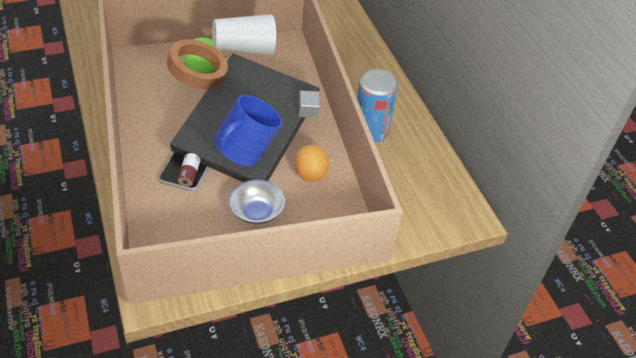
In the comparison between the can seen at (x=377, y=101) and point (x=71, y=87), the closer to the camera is the can seen at (x=377, y=101).
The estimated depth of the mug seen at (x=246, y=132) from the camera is 1.11 m.
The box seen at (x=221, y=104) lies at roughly 1.25 m from the camera.
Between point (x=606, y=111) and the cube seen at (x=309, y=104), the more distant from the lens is the cube seen at (x=309, y=104).
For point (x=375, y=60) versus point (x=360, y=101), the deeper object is point (x=375, y=60).
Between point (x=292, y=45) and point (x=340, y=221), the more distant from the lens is point (x=292, y=45).
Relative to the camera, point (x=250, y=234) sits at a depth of 0.99 m.
